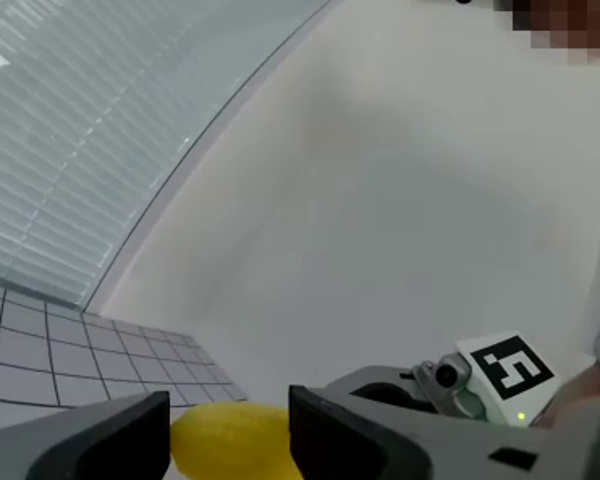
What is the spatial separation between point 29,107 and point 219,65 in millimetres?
334

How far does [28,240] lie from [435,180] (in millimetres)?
822

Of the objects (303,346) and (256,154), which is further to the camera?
(256,154)

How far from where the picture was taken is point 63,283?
0.931ft

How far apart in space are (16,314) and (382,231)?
0.68 metres

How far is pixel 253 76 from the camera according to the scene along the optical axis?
0.48m

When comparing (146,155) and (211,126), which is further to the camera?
(211,126)

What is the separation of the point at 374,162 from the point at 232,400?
2.166 feet

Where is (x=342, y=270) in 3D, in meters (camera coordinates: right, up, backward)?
(0.092, -0.065, -0.542)

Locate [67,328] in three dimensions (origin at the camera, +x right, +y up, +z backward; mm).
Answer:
(-328, -123, -230)

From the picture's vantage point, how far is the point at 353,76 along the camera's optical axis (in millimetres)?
784

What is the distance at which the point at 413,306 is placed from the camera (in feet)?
1.53

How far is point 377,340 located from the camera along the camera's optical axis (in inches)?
17.82

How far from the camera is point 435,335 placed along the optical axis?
1.409ft

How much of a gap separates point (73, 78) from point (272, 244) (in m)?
0.53

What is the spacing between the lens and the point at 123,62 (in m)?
0.27

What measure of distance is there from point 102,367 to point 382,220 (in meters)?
0.60

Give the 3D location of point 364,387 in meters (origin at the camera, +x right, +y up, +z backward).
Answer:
(0.056, -0.111, -0.174)

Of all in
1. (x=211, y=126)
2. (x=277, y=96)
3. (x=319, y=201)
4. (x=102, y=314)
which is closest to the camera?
(x=102, y=314)

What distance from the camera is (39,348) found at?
0.527ft

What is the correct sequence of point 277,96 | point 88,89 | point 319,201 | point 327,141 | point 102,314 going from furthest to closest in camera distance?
point 327,141 > point 319,201 > point 277,96 > point 102,314 > point 88,89

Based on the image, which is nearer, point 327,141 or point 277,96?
point 277,96

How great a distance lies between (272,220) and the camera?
664 millimetres
